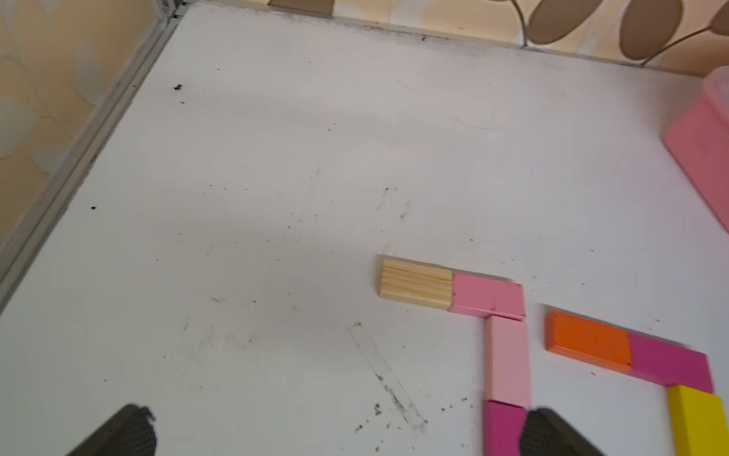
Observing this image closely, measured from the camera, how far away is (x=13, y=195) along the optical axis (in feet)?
1.148

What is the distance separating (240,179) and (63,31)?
23.8 cm

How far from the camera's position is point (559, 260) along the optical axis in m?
0.370

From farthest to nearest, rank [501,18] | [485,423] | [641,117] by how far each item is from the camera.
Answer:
[501,18]
[641,117]
[485,423]

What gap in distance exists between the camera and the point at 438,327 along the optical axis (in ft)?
1.080

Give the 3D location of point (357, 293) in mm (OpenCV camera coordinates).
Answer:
(-7, 53, 336)

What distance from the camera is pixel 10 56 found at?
0.318 meters

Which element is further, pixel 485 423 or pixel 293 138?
pixel 293 138

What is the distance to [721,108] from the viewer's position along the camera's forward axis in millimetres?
383

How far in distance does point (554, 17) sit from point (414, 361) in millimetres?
459

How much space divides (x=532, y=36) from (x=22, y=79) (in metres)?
0.599

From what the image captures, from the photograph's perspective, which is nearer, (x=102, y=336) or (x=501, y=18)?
(x=102, y=336)

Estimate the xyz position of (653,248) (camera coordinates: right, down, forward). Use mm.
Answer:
(275, 17, 387)

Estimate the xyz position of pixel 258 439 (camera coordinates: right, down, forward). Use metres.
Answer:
(-0.077, 0.142, 0.278)

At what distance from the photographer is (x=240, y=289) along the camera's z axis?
1.074ft

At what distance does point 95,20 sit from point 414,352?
48.1 cm

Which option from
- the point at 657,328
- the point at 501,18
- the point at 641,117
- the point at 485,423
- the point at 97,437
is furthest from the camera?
the point at 501,18

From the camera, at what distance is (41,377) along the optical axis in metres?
0.281

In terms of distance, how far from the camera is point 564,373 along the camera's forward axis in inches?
12.71

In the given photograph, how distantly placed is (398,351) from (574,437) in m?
0.239

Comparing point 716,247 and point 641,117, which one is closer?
point 716,247

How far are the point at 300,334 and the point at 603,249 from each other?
293 mm

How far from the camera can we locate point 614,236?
0.389 meters
